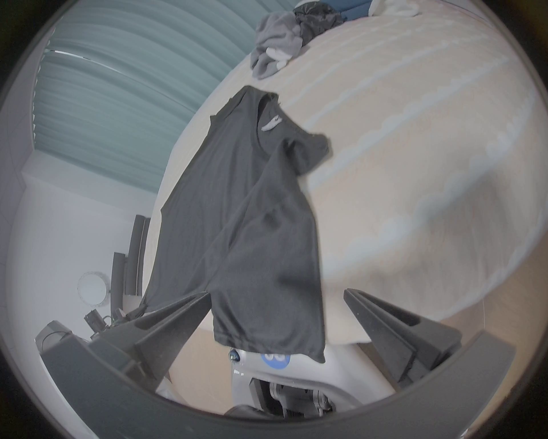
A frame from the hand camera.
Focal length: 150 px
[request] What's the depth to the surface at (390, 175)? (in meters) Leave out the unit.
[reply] 0.092
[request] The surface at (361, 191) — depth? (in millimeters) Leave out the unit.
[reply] 106
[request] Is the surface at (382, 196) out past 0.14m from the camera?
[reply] no
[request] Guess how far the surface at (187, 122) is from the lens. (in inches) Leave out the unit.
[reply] 52.5
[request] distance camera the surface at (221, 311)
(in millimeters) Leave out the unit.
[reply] 158
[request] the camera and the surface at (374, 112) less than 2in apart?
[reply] no
